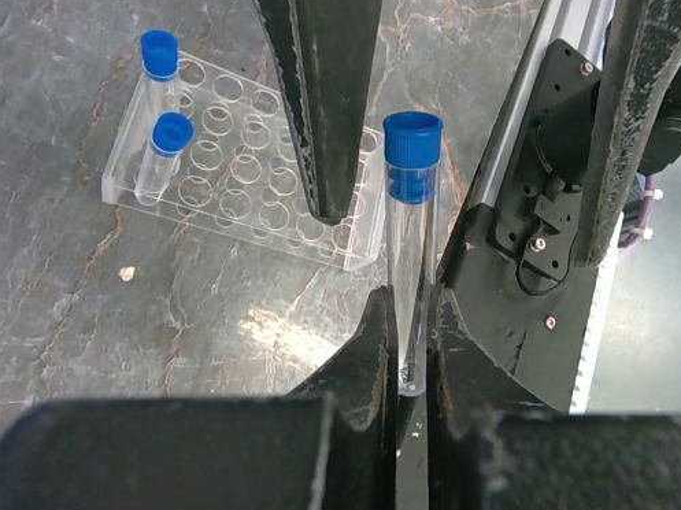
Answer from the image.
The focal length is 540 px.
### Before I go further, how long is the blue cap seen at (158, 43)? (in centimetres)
I'd say 1.8 cm.

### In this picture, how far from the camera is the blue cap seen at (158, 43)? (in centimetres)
Depth: 19.7 cm.

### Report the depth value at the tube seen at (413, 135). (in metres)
Roughly 0.112 m.

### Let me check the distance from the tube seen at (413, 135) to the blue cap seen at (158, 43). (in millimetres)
It comes to 137 mm.

